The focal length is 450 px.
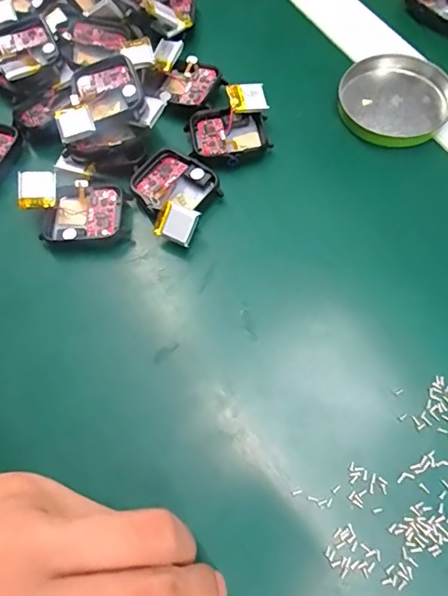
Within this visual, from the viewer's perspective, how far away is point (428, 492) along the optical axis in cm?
18.7

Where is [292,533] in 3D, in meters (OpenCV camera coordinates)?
(0.028, 0.097, 0.185)

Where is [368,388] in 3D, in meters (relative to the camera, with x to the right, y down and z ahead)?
(0.066, 0.042, 0.207)

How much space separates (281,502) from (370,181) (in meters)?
0.186

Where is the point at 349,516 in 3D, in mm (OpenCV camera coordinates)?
(52, 91, 186)

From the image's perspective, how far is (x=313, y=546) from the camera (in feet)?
0.598

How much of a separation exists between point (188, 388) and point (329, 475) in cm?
7.3

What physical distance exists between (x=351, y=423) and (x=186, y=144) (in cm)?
18.3

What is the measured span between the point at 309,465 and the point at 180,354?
77mm

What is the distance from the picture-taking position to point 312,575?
178 mm

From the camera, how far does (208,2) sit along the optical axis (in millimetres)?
335

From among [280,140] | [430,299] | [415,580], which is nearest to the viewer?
[415,580]

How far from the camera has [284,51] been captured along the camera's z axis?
305 mm

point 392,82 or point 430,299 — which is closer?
point 430,299

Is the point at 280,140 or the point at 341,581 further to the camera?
the point at 280,140

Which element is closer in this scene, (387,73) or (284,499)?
(284,499)

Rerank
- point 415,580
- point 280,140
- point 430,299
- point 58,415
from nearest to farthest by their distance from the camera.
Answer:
point 415,580 → point 58,415 → point 430,299 → point 280,140

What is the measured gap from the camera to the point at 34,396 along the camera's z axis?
215 millimetres

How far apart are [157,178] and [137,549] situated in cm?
18.5

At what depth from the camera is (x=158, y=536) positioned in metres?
0.136

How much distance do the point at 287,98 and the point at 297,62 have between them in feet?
0.129

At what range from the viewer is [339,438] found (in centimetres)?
19.8

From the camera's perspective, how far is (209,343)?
0.220m
